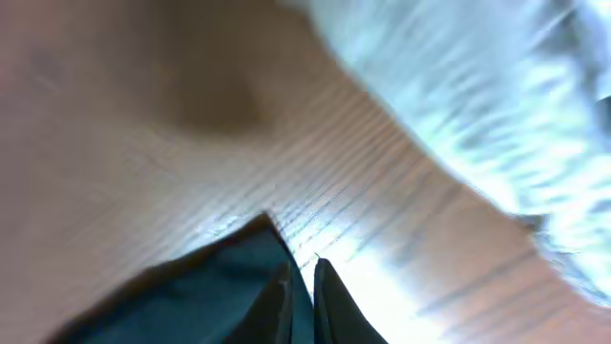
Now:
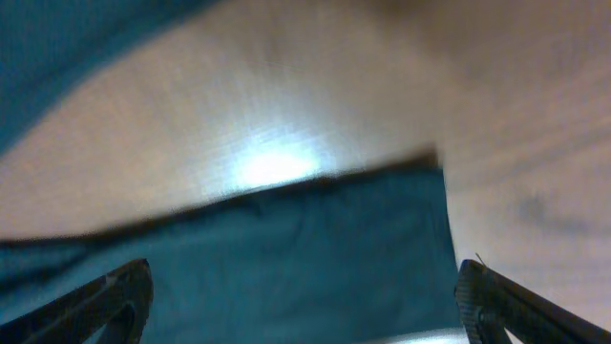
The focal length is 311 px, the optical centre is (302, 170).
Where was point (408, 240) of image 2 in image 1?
out of view
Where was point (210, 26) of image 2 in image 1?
out of view
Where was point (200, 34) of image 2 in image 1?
out of view
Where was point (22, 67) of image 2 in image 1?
out of view
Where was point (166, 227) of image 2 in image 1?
out of view
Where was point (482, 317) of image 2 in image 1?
on the gripper
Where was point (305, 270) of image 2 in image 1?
out of view
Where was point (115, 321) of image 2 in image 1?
on the gripper
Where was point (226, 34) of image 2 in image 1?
out of view
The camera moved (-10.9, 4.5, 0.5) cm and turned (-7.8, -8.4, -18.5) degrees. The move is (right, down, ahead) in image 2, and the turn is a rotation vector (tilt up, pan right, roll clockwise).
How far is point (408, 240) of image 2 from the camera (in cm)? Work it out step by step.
Same point in image 1: out of view, so can't triangulate
Depth by eye ≈ 19.1 cm
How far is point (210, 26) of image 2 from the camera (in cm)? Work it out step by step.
Same point in image 1: out of view, so can't triangulate
Depth by eye ≈ 15.6 cm
